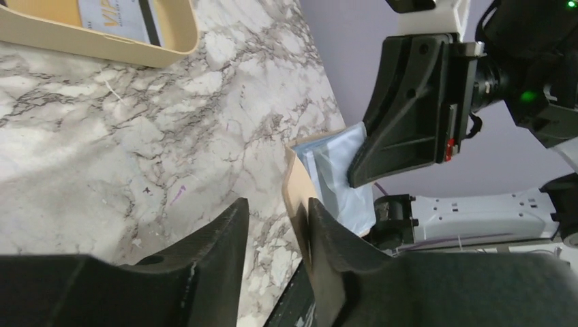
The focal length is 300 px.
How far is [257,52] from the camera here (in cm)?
48.9

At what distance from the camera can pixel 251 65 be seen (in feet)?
1.530

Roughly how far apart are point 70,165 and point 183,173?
102 mm

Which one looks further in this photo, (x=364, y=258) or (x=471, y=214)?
(x=471, y=214)

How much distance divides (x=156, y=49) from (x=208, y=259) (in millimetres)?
247

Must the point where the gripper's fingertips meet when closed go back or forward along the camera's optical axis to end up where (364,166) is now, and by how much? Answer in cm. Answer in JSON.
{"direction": "forward", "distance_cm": 7.6}

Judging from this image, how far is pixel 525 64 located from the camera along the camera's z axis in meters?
0.268

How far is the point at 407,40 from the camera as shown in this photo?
0.231 meters

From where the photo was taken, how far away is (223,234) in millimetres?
94

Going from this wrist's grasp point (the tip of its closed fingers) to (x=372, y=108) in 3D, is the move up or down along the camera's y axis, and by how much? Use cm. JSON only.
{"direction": "up", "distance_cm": 6.6}

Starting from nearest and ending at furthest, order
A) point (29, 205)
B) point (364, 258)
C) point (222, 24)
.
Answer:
1. point (364, 258)
2. point (29, 205)
3. point (222, 24)

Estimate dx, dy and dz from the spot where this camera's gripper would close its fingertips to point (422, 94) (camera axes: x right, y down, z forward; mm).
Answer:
(108, -75, 77)

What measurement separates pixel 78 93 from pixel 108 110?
0.081 feet

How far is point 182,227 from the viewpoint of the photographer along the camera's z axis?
0.291 meters

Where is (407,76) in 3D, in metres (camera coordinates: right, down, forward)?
(0.088, -0.069, 0.223)

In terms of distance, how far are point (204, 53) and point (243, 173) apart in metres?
0.162

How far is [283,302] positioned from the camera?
0.398 meters

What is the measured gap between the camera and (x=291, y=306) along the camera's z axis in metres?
0.409

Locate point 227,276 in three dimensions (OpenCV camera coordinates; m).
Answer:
(-0.019, 0.033, 0.088)

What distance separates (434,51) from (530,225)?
1.222 ft

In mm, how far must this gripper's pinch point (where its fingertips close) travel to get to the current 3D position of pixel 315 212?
35

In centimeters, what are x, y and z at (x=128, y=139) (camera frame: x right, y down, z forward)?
(-14.8, -2.5, 26.6)

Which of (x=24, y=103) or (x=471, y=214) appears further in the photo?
(x=471, y=214)

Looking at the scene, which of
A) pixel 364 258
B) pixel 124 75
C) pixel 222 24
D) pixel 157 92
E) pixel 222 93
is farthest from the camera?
pixel 222 24

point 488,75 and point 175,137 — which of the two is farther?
point 175,137

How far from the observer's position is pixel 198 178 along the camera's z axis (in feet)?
1.059

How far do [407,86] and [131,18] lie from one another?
10.30 inches
